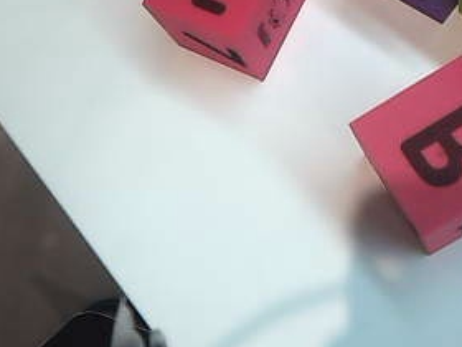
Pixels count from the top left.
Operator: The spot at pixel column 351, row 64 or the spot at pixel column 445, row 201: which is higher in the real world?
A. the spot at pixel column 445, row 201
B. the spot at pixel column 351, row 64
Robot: A.
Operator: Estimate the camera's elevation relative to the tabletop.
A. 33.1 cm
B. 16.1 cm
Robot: A.
